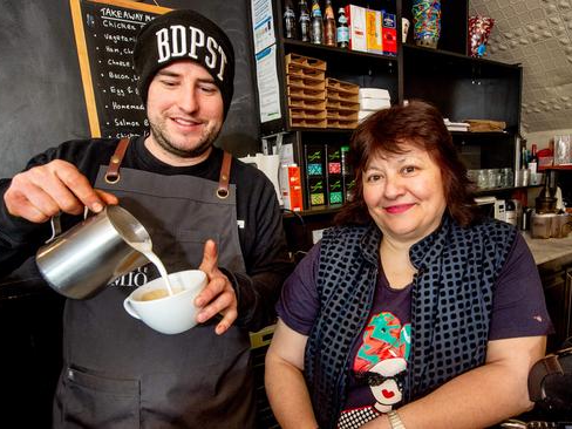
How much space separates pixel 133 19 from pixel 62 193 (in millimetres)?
1454

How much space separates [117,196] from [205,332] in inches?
20.0

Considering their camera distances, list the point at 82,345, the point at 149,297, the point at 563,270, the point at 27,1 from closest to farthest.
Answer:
the point at 149,297
the point at 82,345
the point at 27,1
the point at 563,270

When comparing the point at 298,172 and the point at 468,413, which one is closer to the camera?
the point at 468,413

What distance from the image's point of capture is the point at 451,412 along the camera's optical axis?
3.01ft

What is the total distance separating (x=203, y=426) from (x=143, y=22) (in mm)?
1881

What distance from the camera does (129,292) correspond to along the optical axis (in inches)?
43.0

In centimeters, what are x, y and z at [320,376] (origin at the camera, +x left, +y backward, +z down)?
(-12, -116, 54)

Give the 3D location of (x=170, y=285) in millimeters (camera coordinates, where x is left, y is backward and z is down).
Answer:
(280, -884, 173)

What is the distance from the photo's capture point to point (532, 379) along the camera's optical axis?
683 mm

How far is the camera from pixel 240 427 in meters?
1.18

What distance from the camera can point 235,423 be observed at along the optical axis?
1.16m

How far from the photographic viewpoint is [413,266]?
1179mm

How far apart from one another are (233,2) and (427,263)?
1911 mm

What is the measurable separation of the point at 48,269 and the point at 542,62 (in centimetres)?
388

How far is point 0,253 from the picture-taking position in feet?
3.08

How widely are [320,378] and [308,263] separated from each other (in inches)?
15.2

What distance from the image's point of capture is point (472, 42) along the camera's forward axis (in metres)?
2.91

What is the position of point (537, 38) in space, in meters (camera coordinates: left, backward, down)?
(-2.14, -2.88, -1.50)

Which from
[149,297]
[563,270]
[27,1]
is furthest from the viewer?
[563,270]

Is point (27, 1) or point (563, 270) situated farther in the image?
point (563, 270)

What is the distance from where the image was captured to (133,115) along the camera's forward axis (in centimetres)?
188

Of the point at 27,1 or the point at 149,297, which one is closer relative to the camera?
the point at 149,297
